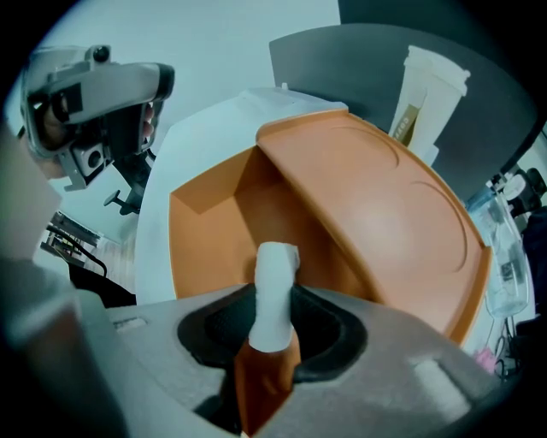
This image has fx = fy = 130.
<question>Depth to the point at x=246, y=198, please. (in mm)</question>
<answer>186</answer>
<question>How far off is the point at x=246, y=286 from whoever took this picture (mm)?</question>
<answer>94</answer>
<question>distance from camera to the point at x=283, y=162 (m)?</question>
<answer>0.108</answer>
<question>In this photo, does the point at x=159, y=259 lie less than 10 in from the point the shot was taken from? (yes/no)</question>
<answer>yes</answer>
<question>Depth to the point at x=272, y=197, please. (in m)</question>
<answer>0.181</answer>
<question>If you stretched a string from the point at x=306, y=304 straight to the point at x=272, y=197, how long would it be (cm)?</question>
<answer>14.0</answer>
